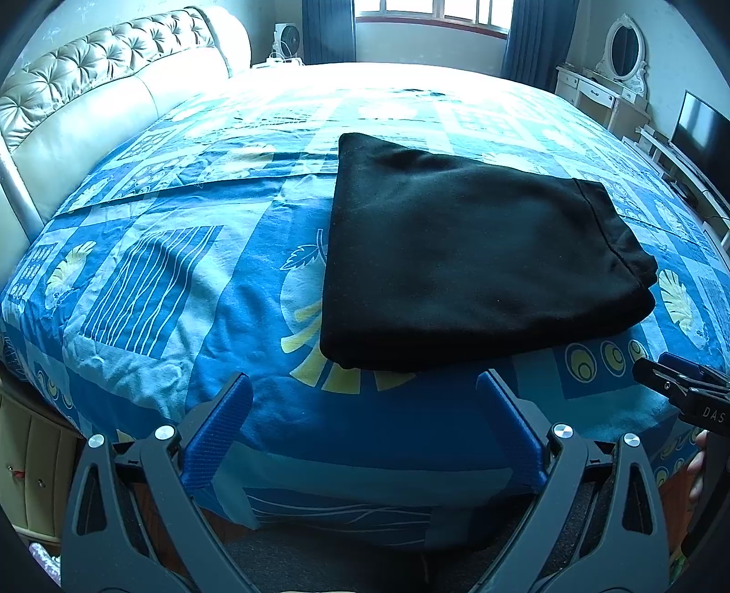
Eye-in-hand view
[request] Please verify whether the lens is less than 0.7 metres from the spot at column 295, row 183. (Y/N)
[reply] Y.
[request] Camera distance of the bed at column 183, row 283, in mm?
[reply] Its depth is about 222 millimetres.
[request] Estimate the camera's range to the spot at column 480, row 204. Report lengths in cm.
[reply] The depth is 20.6 centimetres.
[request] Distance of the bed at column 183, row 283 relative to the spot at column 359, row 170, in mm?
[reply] ~190 millimetres
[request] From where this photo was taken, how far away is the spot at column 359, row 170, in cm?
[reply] Close to 22.5 centimetres.
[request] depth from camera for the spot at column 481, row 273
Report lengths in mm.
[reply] 164 millimetres or so.
